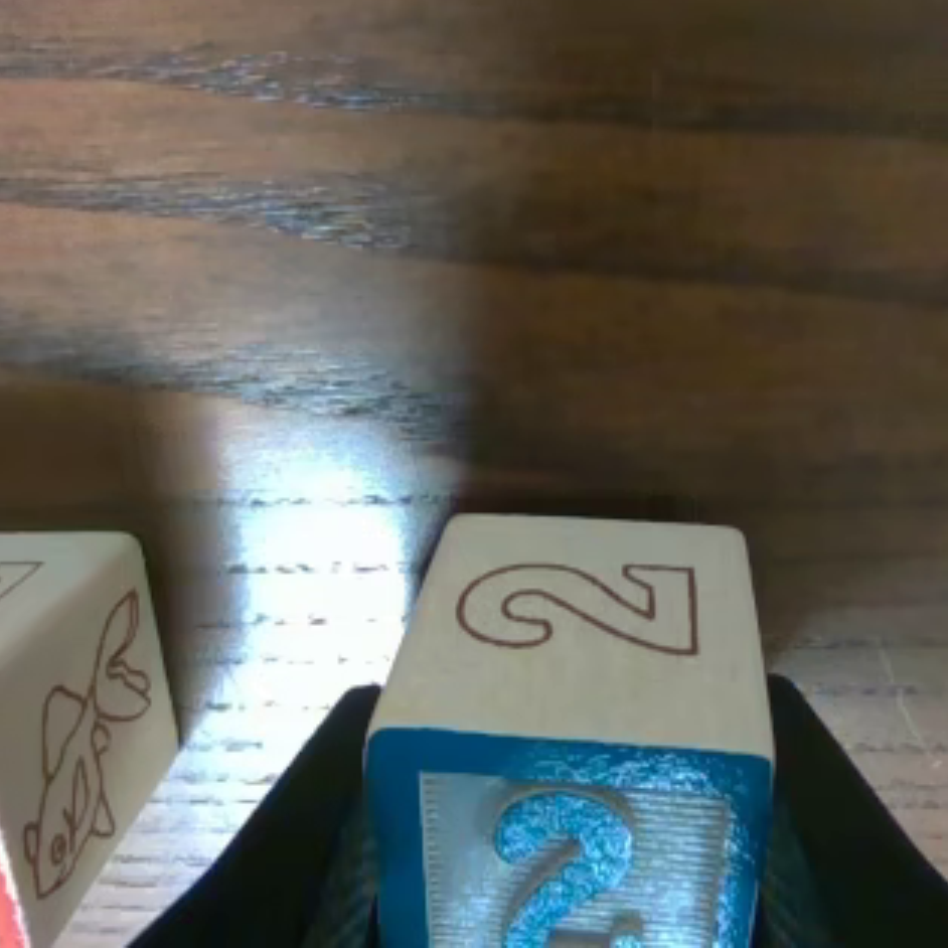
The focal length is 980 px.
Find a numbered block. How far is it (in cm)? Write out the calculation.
Location: (572, 717)
Endpoints: (369, 732), (771, 732)
Size in the image = 771 - 369 = 402 px
True size: about 2.9 cm
Depth = focal length * true size / size in the image = 980 * 2.9 / 402 = 7.1 cm
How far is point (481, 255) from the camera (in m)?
0.093
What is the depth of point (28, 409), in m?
0.101
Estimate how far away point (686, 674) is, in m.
0.075
